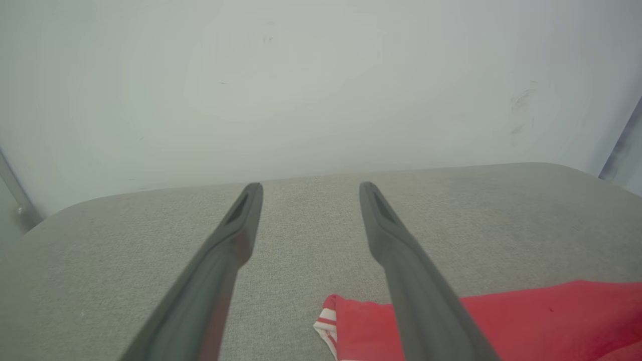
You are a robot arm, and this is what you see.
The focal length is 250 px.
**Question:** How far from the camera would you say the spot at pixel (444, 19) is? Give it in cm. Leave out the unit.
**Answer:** 58.6

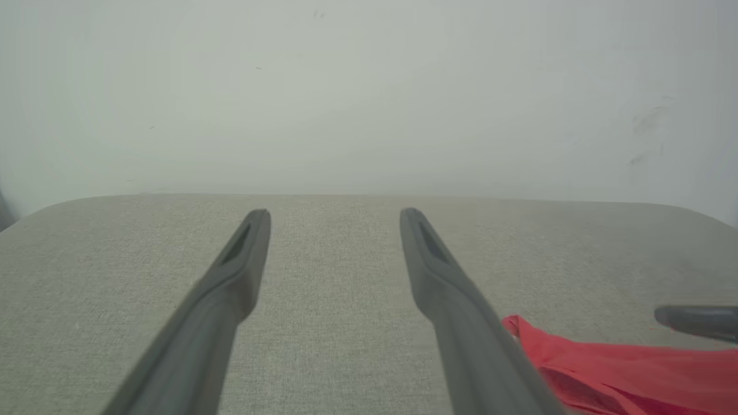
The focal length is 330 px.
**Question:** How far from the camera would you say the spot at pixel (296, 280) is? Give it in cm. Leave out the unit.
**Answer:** 31.2

